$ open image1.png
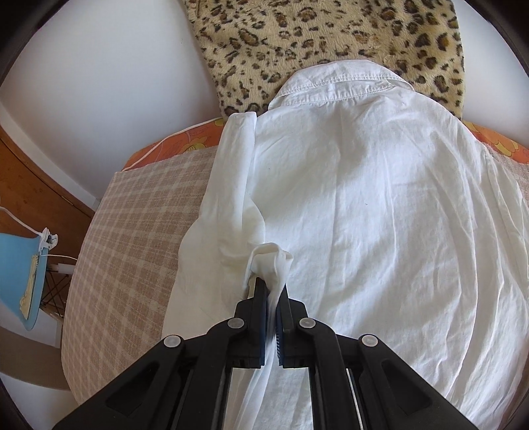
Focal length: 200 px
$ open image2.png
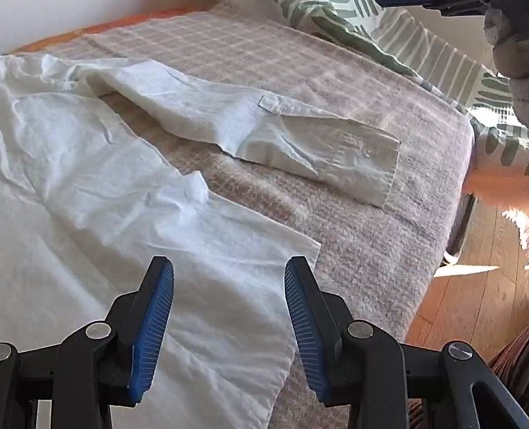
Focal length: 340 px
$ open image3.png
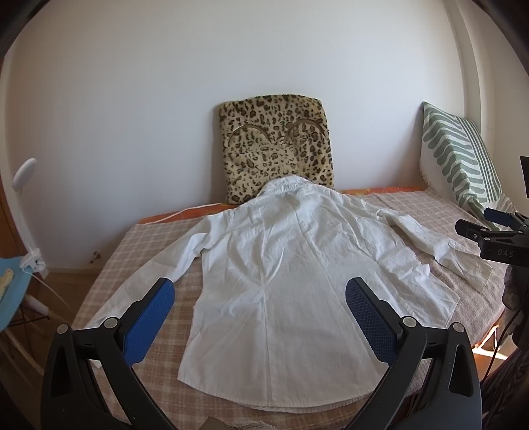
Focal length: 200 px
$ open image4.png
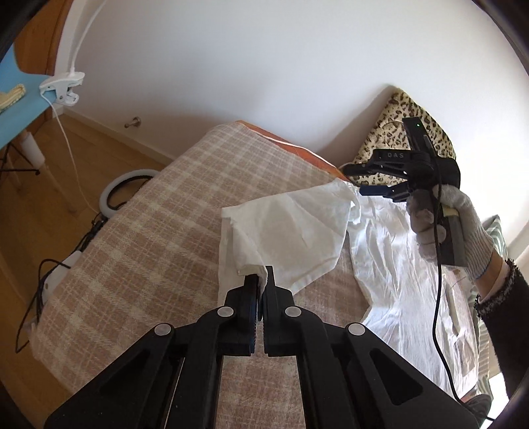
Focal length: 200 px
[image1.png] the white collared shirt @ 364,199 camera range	5.6 inches
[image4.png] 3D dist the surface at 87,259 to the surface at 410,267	21.0 inches
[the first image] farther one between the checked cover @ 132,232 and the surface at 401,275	the checked cover @ 132,232
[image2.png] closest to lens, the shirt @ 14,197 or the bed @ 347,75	the shirt
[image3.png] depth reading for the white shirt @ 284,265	14.4 inches
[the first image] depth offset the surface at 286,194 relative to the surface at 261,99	-2.6 inches
